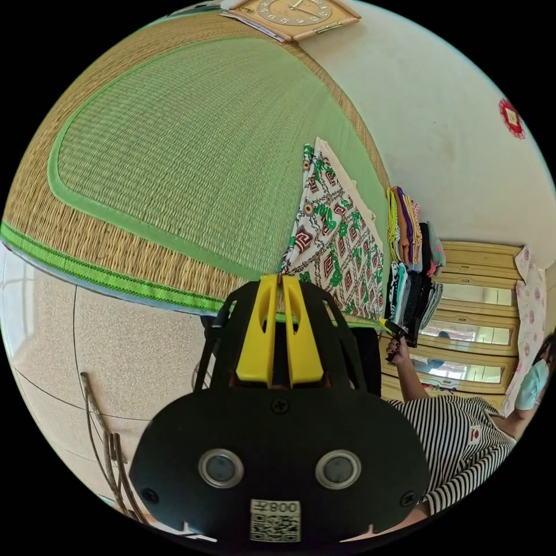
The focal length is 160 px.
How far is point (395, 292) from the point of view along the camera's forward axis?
3.233 feet

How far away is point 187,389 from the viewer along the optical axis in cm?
77.8

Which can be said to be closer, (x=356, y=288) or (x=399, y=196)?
(x=356, y=288)

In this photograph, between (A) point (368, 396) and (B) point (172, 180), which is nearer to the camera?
(A) point (368, 396)

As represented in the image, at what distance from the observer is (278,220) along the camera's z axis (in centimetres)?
27.4

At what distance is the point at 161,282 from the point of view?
0.160 metres

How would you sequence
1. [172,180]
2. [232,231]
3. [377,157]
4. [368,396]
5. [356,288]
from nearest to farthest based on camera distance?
1. [368,396]
2. [172,180]
3. [232,231]
4. [356,288]
5. [377,157]

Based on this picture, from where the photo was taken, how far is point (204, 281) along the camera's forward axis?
0.650 feet

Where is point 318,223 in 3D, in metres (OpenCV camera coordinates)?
(0.083, -0.131, 0.340)

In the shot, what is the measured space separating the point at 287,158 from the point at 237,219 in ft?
0.625

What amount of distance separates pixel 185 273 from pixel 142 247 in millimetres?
62

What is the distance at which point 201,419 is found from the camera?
0.041 m

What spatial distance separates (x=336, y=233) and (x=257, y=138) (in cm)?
28.8

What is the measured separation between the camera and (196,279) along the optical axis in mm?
190

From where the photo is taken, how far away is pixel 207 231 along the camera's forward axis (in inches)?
7.58

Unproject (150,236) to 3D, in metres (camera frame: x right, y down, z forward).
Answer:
(-0.146, -0.053, 0.145)

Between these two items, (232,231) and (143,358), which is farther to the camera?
(143,358)

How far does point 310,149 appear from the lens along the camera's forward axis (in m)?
0.322

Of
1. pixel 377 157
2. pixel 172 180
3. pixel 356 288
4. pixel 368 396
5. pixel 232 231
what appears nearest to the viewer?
pixel 368 396

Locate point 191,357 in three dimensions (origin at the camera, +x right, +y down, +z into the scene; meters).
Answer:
(-0.508, 0.426, 0.803)

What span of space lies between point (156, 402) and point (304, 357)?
1147 mm

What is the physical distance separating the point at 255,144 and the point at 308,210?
0.553 feet

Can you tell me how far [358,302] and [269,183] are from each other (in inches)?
19.10
